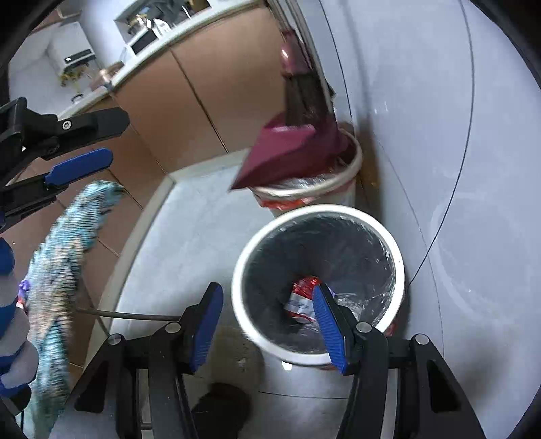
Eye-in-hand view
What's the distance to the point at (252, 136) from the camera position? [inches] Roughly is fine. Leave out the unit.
36
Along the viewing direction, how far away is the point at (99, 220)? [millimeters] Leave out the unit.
265
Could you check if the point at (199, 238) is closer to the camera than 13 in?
No.
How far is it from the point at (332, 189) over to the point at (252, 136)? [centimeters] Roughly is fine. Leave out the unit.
70
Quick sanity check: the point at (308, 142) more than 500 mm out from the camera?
No.
